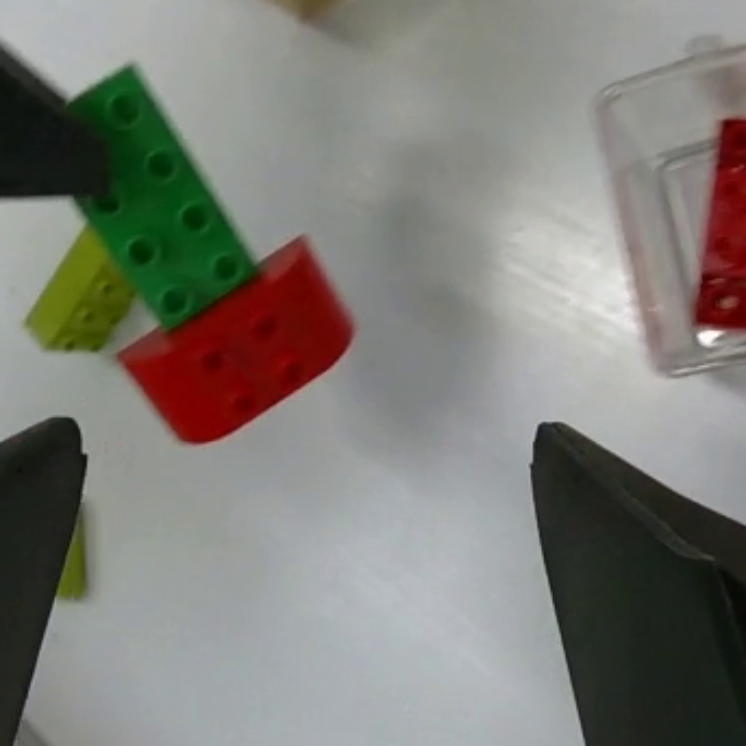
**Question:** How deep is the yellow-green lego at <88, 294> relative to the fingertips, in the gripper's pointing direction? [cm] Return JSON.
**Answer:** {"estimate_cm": 16.3}

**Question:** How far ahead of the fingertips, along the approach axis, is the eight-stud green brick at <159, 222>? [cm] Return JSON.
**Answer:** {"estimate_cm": 8.0}

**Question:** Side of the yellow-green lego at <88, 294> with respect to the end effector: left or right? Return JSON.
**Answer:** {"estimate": "left"}

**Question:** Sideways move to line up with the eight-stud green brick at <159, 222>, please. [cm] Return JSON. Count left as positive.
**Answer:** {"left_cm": 4.0}

